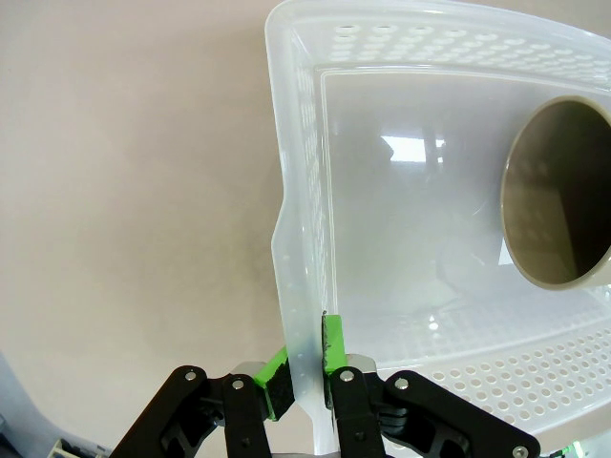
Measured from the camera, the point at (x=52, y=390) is 11.7 in away.
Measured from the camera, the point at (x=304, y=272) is 4.2 in away.
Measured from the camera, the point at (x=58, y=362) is 10.7 in away.
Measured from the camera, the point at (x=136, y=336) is 9.5 in away.
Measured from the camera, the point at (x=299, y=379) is 4.6 in away.
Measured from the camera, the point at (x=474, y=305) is 7.8 in away.
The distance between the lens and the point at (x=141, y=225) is 7.9 in.
